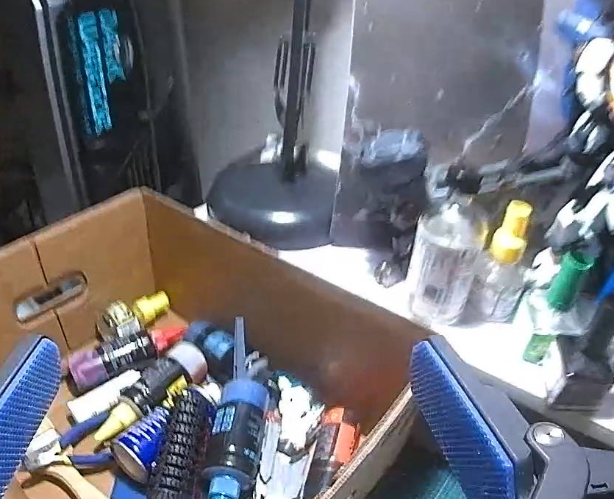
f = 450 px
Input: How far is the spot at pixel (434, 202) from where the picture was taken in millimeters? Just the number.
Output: 313
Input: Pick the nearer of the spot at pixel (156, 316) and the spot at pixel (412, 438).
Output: spot at pixel (412, 438)
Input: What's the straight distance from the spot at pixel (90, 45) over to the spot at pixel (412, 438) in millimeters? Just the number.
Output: 492
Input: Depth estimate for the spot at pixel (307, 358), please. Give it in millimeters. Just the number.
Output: 389
